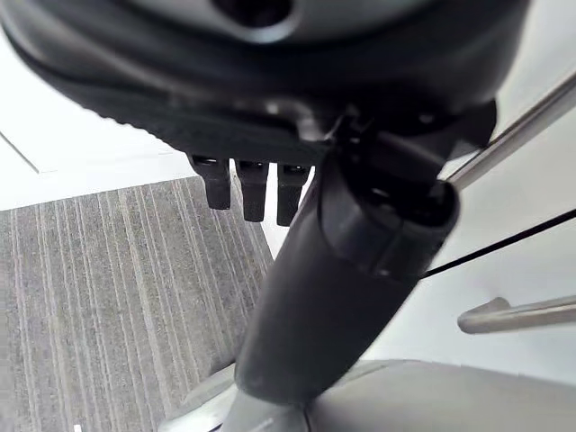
Question: How far does pixel 31,198 lie from the point of view of this shot?
Answer: Close to 527 mm.

Question: How far does pixel 200,310 lie from the point of view of this shot?
Answer: Close to 534 mm.

Question: How far does pixel 525,367 lie from the point of view of this shot?
Answer: Close to 155 mm.

Question: How far does pixel 148,289 lie from the point of view of this shot?
Answer: Close to 527 mm.

Question: How far does pixel 301,391 lie from the point of view of this shot?
Answer: Close to 77 mm.

Question: How far does pixel 332,353 lie from the point of view of this shot?
Answer: Close to 65 mm.

Question: What is the depth value of pixel 27,411?
Answer: Looks like 424 mm.

